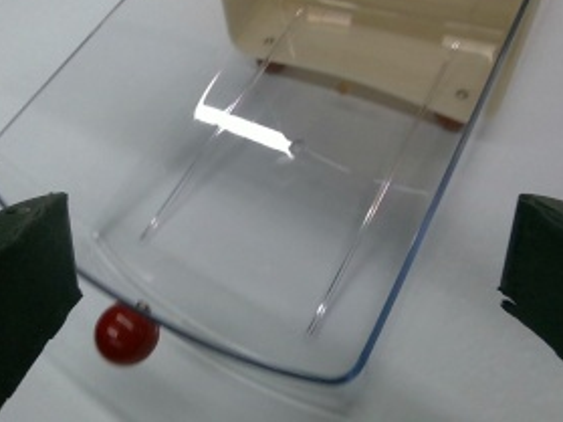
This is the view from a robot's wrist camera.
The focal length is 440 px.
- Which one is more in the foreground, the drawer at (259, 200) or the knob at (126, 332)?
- the knob
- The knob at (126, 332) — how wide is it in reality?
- 1.7cm
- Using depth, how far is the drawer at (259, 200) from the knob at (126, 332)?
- 8.3cm
